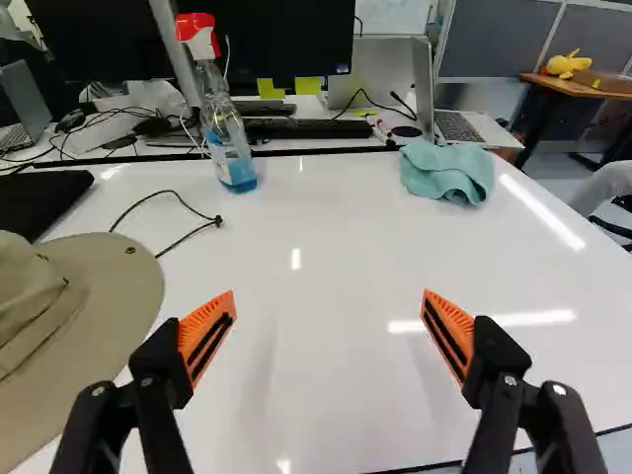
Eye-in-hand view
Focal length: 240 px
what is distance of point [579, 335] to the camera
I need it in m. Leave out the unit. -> 0.252
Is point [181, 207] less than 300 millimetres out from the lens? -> no
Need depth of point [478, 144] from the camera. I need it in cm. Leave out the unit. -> 60.7
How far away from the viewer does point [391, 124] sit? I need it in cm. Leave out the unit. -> 76.2
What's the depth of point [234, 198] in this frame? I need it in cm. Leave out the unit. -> 45.6
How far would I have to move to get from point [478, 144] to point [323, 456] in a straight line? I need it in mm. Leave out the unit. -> 724
